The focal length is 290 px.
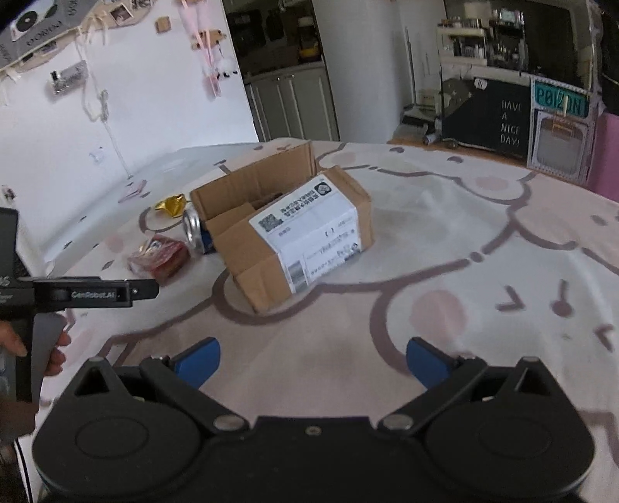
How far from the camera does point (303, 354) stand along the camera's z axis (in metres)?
0.194

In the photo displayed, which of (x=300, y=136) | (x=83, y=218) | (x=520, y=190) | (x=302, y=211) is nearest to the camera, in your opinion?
(x=302, y=211)

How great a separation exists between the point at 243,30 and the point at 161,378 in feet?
11.533

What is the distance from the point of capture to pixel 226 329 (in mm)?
224

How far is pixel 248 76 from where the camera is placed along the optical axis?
237.2 centimetres

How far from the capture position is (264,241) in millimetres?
207

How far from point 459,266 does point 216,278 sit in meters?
0.227

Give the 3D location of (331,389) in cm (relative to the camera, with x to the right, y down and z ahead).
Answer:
(1.0, 7.5, 17.0)

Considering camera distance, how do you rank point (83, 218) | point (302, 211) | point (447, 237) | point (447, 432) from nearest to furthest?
point (447, 432) < point (302, 211) < point (447, 237) < point (83, 218)

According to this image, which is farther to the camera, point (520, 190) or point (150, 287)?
point (520, 190)

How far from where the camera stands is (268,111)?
242.0 centimetres

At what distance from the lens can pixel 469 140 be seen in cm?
158.7

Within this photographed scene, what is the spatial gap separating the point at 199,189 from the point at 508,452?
0.853ft

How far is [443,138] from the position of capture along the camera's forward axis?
1722mm

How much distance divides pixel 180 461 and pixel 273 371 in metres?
0.151

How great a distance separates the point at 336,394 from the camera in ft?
0.548

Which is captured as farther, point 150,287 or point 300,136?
point 300,136

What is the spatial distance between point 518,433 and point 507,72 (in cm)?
193.9

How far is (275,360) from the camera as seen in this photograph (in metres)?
0.194

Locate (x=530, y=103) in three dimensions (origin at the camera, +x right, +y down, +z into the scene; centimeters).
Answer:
(125.0, -96.6, 112.7)

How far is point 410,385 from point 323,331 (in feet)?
0.244

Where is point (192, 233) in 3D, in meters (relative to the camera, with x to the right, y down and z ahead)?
(-0.134, -0.039, 0.292)

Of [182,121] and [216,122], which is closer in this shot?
[182,121]
